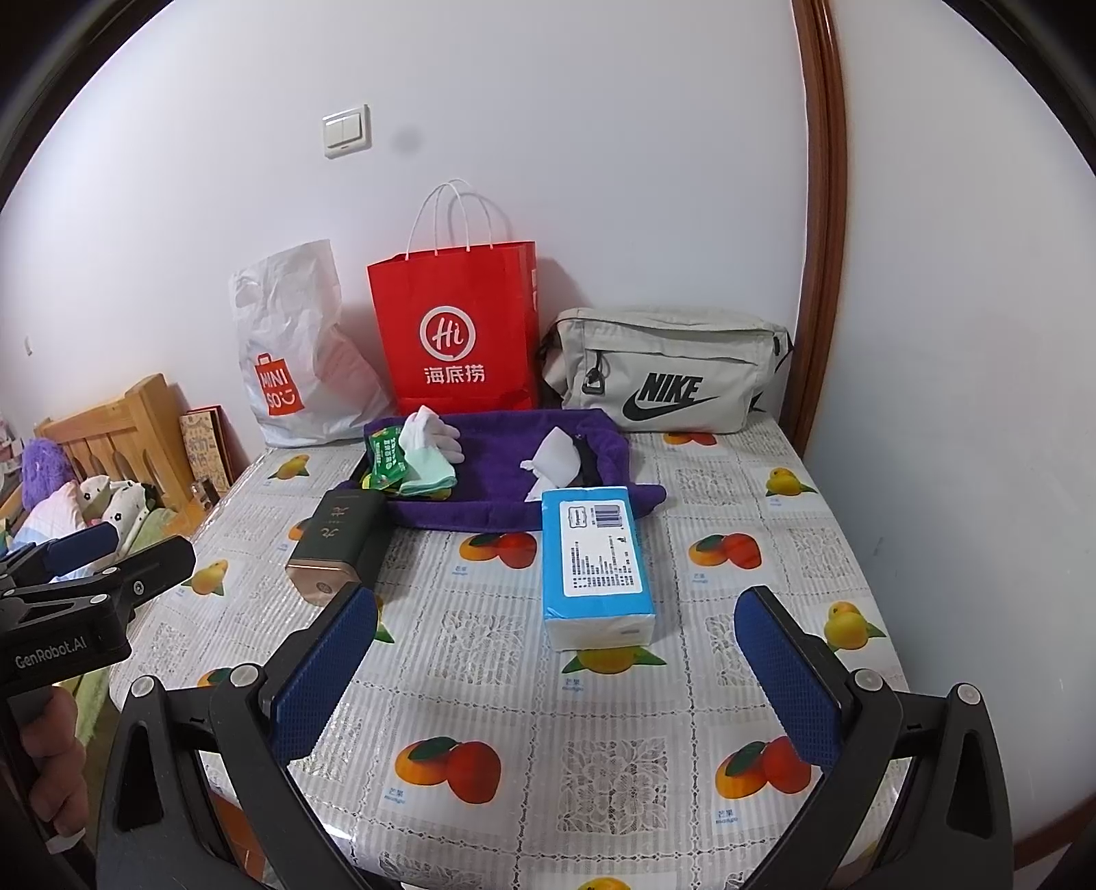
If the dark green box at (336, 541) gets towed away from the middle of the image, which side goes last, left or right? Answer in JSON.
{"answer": "right"}
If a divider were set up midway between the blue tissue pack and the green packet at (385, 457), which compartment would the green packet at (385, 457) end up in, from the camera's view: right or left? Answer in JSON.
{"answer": "left"}
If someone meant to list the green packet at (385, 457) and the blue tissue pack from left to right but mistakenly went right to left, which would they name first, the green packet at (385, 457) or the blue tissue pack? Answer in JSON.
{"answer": "the blue tissue pack"}
